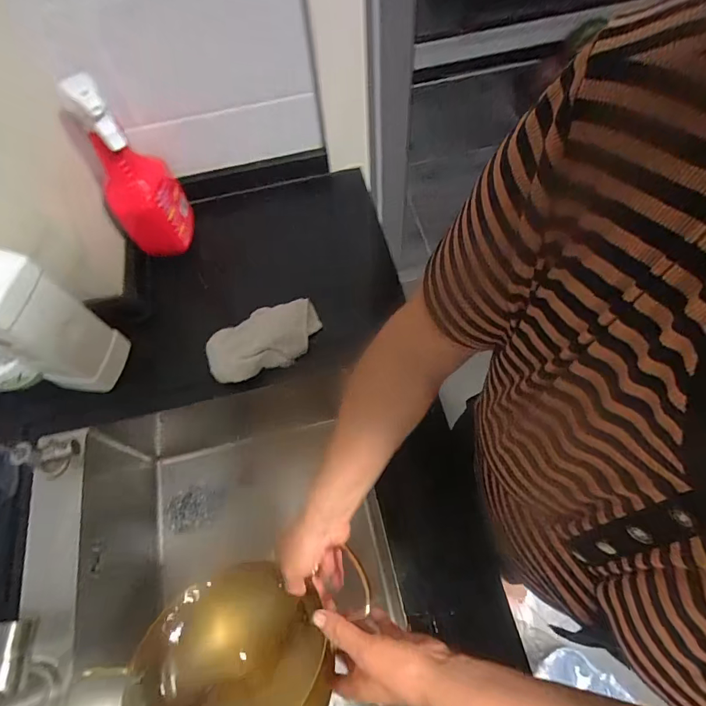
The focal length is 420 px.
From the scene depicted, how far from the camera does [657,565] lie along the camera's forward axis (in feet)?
0.71

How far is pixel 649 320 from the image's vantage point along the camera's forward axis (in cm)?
17.9

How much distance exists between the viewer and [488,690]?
0.31 metres

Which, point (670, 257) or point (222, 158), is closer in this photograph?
point (670, 257)

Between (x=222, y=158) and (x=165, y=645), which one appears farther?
(x=222, y=158)

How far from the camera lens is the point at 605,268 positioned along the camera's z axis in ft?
0.63

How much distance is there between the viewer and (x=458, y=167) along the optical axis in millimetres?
1711

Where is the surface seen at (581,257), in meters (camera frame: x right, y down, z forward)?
(0.109, -0.045, 0.199)

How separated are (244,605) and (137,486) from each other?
0.35 metres

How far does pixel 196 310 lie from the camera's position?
0.77 metres

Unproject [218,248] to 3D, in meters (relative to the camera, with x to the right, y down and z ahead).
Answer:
(-0.240, -0.186, 0.741)

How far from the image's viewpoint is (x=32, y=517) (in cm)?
48.5

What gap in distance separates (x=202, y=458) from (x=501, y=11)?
6.001 feet

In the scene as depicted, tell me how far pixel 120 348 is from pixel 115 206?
0.621ft

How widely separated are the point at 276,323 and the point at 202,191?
28.4 cm

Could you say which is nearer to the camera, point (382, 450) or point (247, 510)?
point (382, 450)

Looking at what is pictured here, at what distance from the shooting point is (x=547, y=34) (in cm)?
158.0

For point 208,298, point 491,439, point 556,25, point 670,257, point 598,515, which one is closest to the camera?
point 670,257

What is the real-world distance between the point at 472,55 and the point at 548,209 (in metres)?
1.77

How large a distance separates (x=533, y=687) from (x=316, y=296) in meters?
0.64

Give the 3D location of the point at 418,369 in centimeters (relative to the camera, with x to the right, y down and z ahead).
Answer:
(6.0, 1.5, 38.3)

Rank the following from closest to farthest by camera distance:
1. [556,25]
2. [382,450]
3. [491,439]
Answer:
1. [491,439]
2. [382,450]
3. [556,25]

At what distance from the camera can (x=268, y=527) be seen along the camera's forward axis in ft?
2.29
